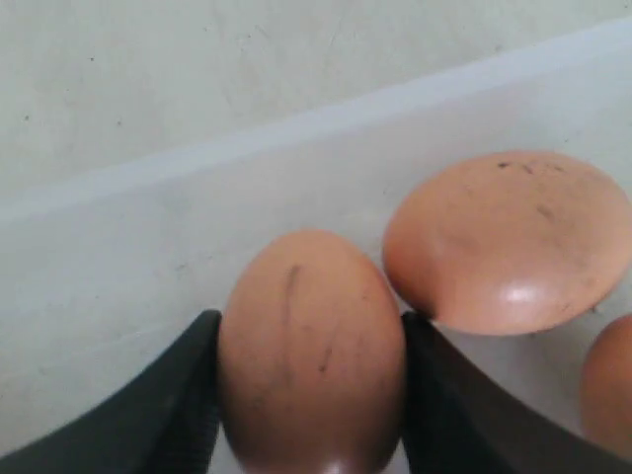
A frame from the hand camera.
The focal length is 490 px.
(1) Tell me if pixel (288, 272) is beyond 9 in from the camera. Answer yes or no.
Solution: No
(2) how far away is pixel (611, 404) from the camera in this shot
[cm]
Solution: Estimated at 9.8 cm.
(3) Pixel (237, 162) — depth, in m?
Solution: Close to 0.153 m.
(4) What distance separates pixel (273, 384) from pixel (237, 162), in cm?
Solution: It comes to 8.2 cm.
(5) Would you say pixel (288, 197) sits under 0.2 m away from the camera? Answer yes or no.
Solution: Yes
